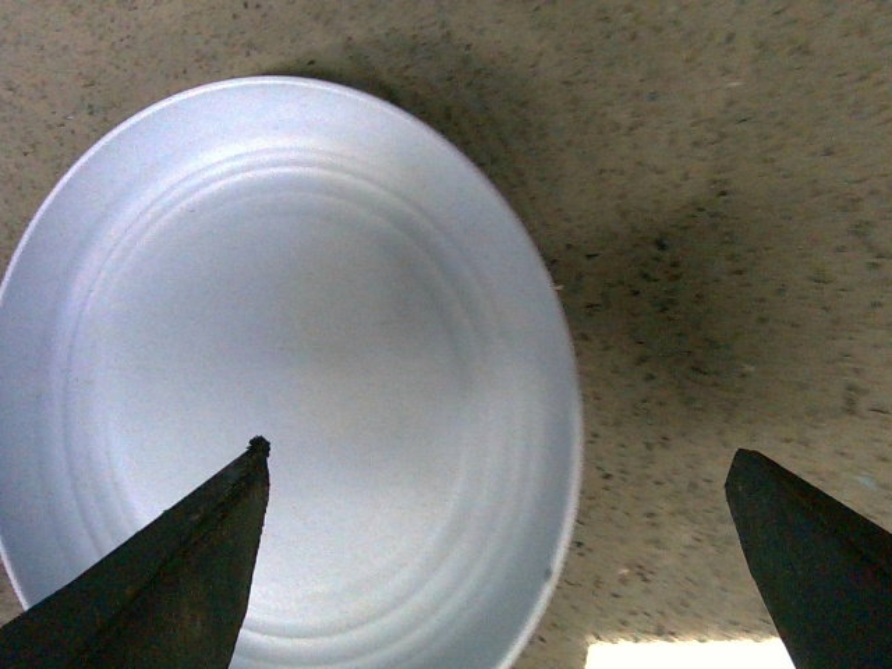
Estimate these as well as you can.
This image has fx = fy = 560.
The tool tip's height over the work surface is 7.3cm.
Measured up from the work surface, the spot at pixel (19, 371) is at 1.6cm.
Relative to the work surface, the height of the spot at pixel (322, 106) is 2.2cm.
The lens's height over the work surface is 17.4cm.
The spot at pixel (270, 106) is 2.4cm above the work surface.
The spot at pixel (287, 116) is 2.1cm above the work surface.
